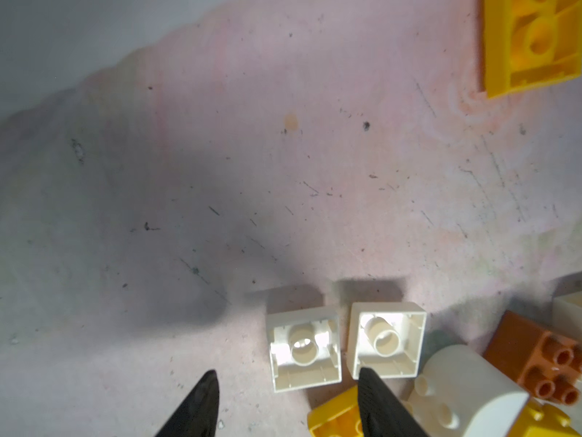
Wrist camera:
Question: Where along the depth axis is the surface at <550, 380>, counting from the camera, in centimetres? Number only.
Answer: 11.6

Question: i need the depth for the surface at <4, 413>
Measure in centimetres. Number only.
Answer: 10.6

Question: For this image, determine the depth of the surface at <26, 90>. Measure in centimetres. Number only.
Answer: 9.0

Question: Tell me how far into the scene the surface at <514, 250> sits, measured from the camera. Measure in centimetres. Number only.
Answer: 12.4

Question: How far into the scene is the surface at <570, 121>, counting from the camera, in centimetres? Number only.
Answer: 11.9

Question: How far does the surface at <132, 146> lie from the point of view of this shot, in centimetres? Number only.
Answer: 9.9

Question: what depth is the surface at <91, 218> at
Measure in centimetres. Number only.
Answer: 10.1

